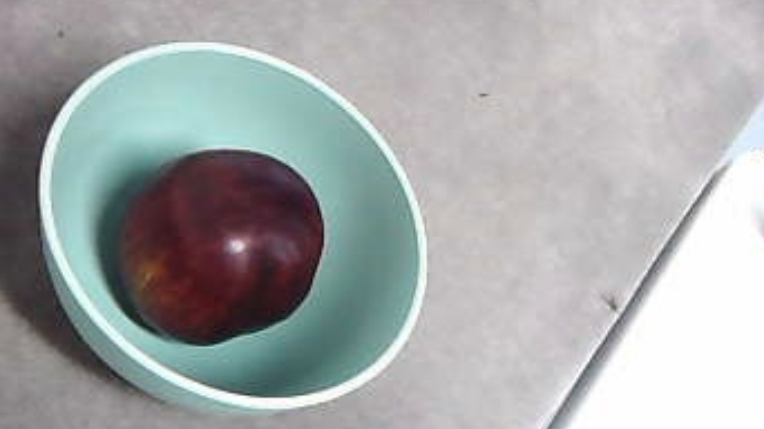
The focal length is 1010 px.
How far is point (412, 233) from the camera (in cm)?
33.1
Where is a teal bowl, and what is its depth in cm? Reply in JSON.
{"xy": [161, 103], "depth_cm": 32.9}
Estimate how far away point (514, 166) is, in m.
0.44
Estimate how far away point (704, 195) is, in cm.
49.9
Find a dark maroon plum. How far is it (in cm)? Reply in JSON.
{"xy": [220, 237], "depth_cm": 29.0}
